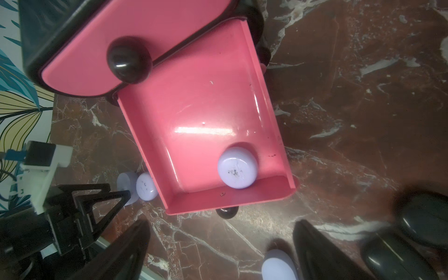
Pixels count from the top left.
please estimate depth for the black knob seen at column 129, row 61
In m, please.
about 0.112 m

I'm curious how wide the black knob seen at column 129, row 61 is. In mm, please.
about 29 mm

